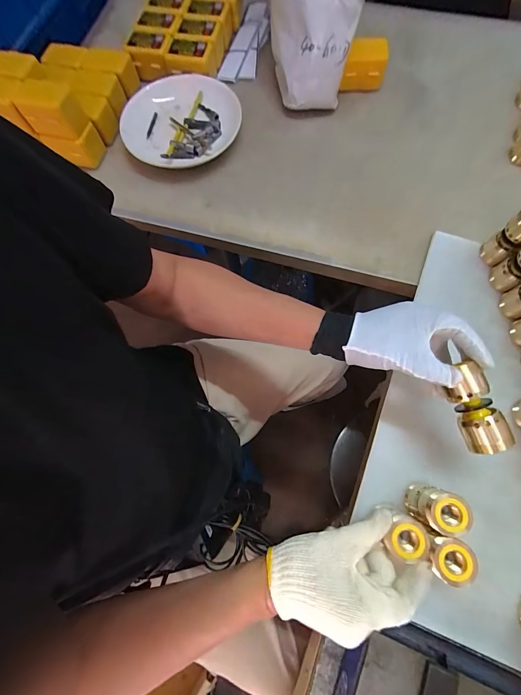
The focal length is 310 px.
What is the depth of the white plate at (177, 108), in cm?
54.9
